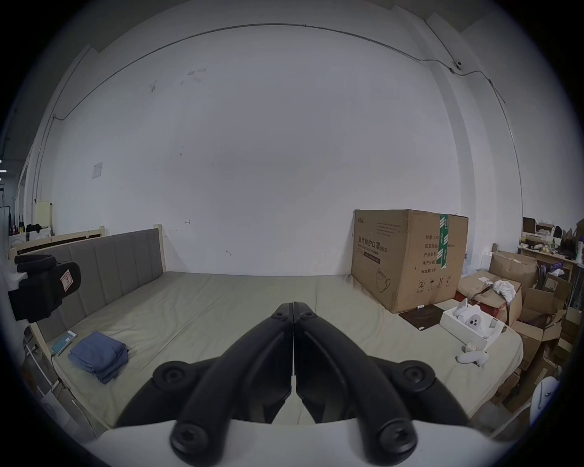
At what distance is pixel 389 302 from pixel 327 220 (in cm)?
69.7

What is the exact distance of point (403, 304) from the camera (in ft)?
2.205

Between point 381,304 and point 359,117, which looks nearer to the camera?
point 381,304

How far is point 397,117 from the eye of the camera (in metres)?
1.132

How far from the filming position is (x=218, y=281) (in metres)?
1.057

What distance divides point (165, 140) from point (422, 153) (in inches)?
88.91

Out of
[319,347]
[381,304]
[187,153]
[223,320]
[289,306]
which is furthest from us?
[187,153]

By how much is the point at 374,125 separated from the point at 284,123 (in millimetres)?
739

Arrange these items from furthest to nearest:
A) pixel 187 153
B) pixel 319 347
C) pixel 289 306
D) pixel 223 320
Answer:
pixel 187 153
pixel 223 320
pixel 289 306
pixel 319 347

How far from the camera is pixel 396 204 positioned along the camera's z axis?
4.040ft

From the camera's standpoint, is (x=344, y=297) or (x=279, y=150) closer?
(x=344, y=297)

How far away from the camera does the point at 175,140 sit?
1.047 metres

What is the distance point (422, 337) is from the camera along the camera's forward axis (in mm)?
464

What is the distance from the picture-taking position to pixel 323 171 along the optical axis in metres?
1.169

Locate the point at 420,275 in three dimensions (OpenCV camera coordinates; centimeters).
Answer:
(61.2, 19.8, 65.9)

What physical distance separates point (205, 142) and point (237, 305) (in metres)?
1.148

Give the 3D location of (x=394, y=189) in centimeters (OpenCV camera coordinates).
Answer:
(83.8, -35.7, 121.6)

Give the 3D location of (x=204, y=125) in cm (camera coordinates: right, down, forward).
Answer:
(-67.6, -84.3, 105.6)

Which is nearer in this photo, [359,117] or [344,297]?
[344,297]

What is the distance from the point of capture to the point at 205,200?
1131 mm

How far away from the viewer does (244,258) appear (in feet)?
3.929

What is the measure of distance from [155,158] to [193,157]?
0.397m

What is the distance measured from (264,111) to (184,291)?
1346 mm
